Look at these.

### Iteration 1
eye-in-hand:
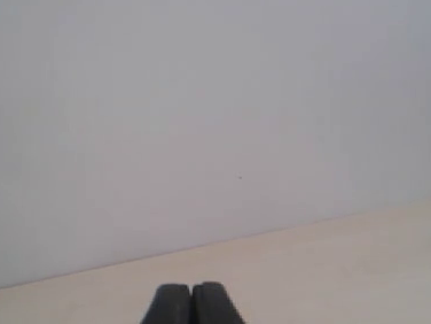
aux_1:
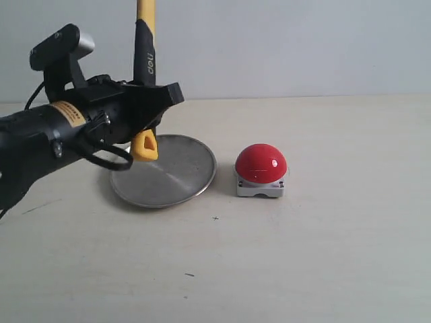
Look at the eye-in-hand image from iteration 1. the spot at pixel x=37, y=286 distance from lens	64.3cm.
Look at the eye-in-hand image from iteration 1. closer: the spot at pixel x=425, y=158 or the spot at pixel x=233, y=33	The spot at pixel x=233, y=33.

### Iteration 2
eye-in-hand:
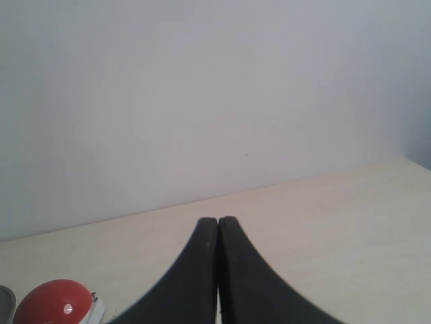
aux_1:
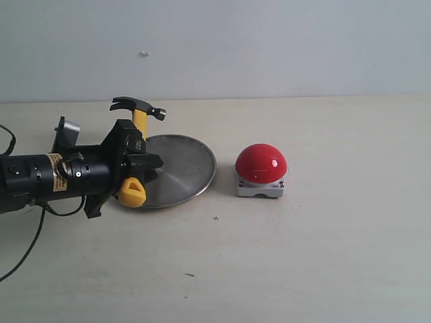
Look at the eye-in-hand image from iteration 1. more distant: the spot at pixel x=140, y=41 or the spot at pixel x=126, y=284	The spot at pixel x=126, y=284.
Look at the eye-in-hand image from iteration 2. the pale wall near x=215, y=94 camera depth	56.0cm.
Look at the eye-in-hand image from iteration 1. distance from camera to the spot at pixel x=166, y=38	54.1cm.
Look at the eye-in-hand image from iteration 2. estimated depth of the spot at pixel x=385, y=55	56.3cm.
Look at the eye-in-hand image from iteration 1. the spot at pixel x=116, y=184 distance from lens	60.3cm.
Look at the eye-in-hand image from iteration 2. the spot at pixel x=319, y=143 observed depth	62.8cm.
